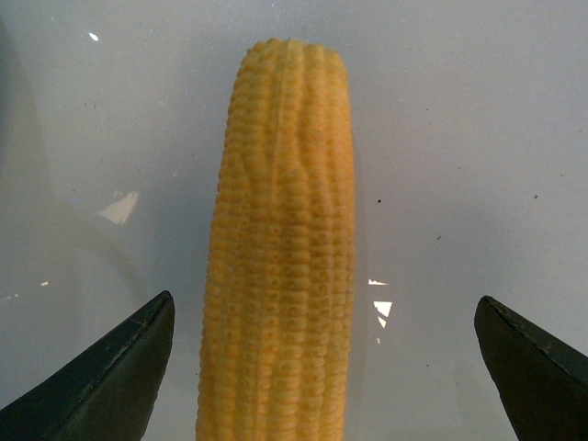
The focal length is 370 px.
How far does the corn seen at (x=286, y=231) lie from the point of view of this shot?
approximately 0.105 meters
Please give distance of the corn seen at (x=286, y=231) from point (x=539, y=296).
approximately 0.118 meters
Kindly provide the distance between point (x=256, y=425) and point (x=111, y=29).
approximately 0.171 meters
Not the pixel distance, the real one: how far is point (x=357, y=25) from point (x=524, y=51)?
approximately 0.070 meters
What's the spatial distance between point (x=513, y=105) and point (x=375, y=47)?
approximately 0.062 meters
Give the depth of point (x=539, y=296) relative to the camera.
approximately 0.151 meters
